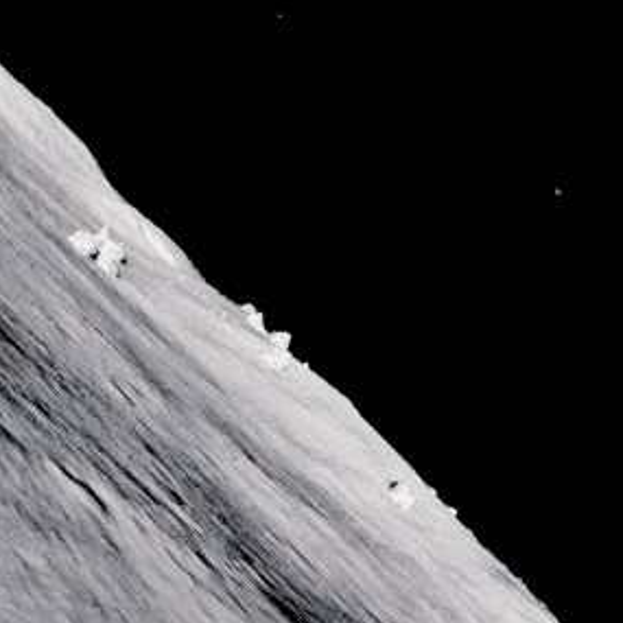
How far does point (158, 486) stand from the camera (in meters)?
24.5

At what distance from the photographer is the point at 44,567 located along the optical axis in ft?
43.4

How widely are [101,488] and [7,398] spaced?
3.57 meters

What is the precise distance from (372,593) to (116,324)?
84.0 feet

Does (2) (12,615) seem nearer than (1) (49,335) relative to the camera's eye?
Yes

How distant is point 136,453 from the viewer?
25990 millimetres

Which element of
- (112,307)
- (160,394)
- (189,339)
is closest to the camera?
(160,394)

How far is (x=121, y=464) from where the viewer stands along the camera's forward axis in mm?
23165

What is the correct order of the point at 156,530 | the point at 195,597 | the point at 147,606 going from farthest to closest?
the point at 156,530 → the point at 195,597 → the point at 147,606

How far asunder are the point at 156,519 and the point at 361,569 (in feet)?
90.6

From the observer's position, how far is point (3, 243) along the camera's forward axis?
42.2 m

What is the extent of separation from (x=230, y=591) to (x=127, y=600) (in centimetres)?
668

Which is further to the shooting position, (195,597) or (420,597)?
(420,597)

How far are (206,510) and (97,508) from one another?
31.7 ft

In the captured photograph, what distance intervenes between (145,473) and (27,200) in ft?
178

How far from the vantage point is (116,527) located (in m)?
17.9

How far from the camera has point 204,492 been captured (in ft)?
96.7

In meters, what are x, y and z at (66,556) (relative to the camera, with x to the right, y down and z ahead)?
(-4.91, 4.95, 14.34)

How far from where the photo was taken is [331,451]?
77940 millimetres

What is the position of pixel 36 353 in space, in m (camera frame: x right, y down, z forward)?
(-10.28, 1.59, 26.76)

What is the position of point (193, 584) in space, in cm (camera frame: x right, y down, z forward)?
(-313, 733, 1886)

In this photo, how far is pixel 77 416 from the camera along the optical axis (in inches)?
940
